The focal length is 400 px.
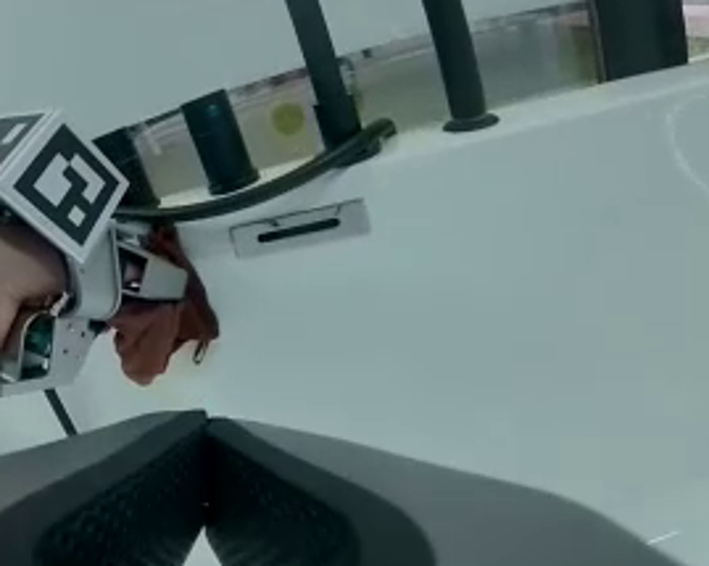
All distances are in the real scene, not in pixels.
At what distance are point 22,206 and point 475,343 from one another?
12.98 inches

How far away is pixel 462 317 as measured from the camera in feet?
1.077

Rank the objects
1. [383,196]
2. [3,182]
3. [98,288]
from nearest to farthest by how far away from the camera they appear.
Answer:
[3,182]
[98,288]
[383,196]

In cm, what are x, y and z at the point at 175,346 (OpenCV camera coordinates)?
(-15.0, 5.8, 31.8)

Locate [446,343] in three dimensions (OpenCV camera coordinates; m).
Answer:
(0.075, 0.049, 0.337)

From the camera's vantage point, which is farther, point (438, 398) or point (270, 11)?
point (270, 11)

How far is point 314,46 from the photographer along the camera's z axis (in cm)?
26.5

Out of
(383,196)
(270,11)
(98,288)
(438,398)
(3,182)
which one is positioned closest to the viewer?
(3,182)

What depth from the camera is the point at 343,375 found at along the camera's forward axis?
0.351 meters

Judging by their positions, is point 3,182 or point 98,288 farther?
point 98,288

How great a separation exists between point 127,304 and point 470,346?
0.270 metres

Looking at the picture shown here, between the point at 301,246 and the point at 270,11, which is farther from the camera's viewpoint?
the point at 270,11

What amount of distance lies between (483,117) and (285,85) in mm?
542

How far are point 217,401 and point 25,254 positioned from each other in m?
0.245

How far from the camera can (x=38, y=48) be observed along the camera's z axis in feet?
1.971

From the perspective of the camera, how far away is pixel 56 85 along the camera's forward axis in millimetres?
654

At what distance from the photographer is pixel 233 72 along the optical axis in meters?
0.682

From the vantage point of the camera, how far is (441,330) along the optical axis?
0.333m

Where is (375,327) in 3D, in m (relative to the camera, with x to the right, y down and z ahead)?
(0.017, 0.036, 0.333)

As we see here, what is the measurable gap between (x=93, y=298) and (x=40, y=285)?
3.2 centimetres

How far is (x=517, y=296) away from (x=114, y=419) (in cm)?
41.9

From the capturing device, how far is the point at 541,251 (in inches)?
12.10

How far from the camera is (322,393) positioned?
359 mm
